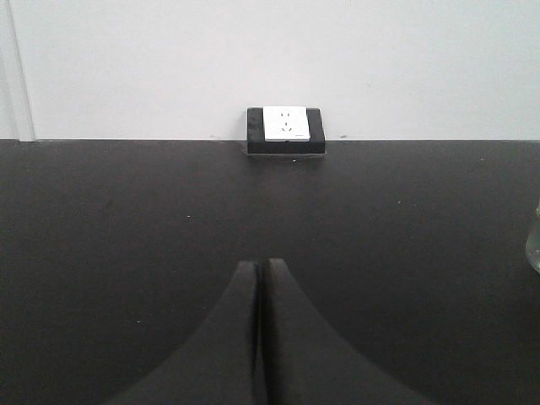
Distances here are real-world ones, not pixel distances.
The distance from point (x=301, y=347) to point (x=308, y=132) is 714 mm.
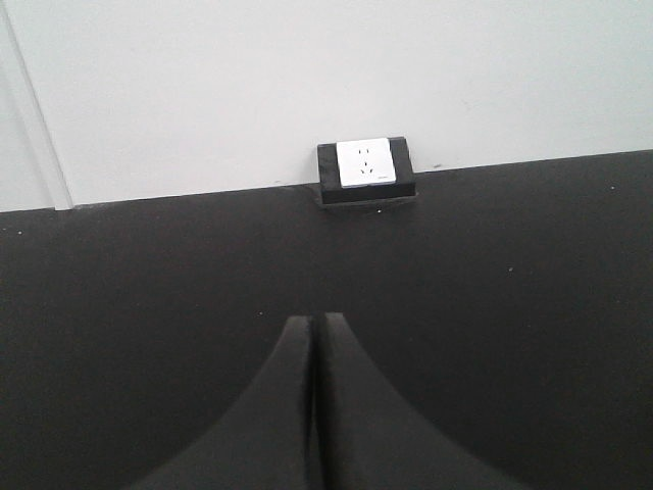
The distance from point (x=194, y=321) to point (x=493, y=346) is 307 mm.
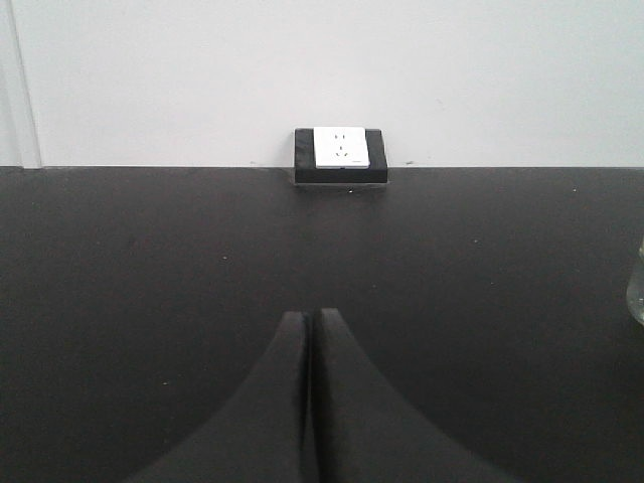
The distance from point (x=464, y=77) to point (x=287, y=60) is 286 mm.
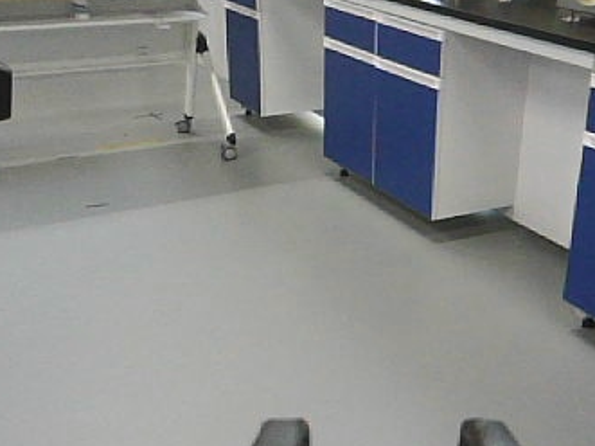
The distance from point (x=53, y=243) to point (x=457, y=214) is 1273 mm.
